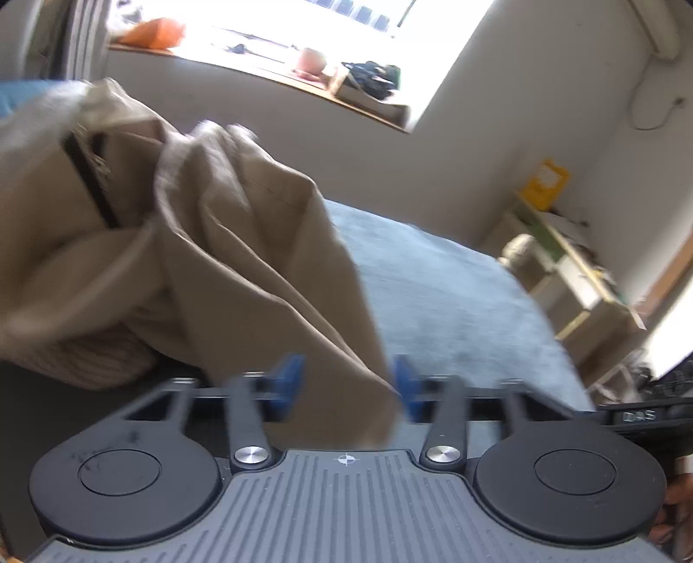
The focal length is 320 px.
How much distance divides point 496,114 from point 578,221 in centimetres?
74.5

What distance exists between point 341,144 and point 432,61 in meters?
0.578

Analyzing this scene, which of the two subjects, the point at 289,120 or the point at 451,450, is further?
the point at 289,120

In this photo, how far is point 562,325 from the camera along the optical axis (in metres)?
1.277

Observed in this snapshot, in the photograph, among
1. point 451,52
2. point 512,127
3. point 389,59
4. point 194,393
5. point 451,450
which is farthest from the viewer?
point 389,59

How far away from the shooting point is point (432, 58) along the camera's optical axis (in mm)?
1166

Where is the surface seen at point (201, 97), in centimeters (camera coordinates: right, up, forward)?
(-57.5, 76.3, 103.9)

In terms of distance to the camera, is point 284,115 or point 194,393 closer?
point 194,393

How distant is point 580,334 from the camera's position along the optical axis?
119.5 cm

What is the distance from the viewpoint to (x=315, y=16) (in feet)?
4.263

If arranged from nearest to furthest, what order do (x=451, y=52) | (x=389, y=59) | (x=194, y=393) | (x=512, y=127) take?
1. (x=194, y=393)
2. (x=451, y=52)
3. (x=512, y=127)
4. (x=389, y=59)

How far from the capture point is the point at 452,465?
60mm

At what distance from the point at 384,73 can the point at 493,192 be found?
0.804 metres

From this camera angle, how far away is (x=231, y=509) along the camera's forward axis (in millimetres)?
48

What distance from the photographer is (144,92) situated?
0.957 metres

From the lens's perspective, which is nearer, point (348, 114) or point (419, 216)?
point (348, 114)

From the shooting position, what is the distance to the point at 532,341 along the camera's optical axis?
773 millimetres

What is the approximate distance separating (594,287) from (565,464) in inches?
54.64

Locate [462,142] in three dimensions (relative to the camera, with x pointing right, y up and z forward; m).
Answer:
(0.511, 0.665, 1.302)

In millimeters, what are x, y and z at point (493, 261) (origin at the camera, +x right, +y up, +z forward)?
(477, 100, 1001)

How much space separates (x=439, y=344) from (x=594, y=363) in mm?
1230

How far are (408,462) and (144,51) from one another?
1.493 meters

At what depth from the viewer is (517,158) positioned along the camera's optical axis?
53.57 inches
